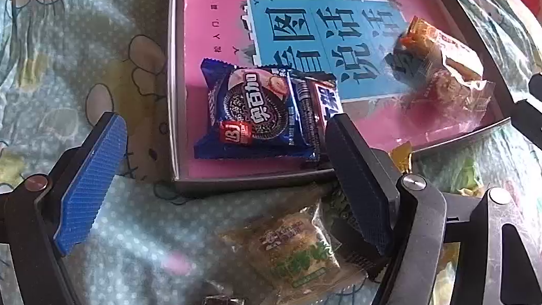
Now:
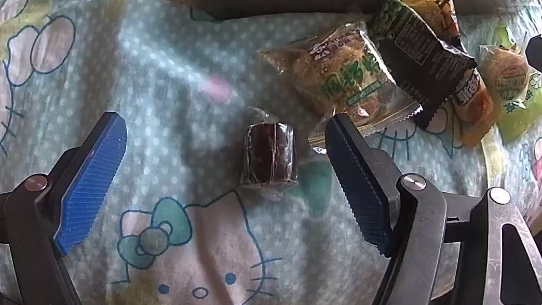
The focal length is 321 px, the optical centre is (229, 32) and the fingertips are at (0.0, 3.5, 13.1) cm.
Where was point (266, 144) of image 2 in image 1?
out of view
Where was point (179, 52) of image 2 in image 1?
[144, 228]
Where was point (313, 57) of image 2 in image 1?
[265, 247]
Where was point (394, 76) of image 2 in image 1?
[342, 251]
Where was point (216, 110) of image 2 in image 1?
[177, 281]
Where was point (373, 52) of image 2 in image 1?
[322, 240]
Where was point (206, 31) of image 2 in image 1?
[168, 211]
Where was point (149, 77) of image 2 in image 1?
[117, 256]
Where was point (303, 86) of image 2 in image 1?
[255, 263]
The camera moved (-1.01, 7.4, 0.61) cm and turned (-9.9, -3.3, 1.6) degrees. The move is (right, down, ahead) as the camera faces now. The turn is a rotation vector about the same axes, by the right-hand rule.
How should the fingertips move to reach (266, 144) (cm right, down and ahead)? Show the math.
In image 1: out of view, so can't triangulate
Depth ≈ 13.6 cm
Right of the camera ≈ 1.7 cm
Down from the camera ≈ 5.0 cm
From the fingertips = (right, down, depth) − fingertips = (1.7, 5.0, 13.6) − (0.0, 3.5, 13.1) = (1.7, 1.5, 0.5) cm
Between the fingers? maybe
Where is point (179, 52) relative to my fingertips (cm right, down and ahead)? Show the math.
In image 1: (144, 228)
Lens distortion: too large to triangulate
Depth ≈ 16.1 cm
Right of the camera = (x − centre x) × depth / focal length = (179 − 229) × 16.1 / 321 = -2.5 cm
Down from the camera = (y − centre y) × depth / focal length = (52 − 32) × 16.1 / 321 = 1.0 cm
From the fingertips = (right, down, depth) − fingertips = (-2.5, 1.0, 16.1) − (0.0, 3.5, 13.1) = (-2.5, -2.5, 3.0) cm
Between the fingers? no
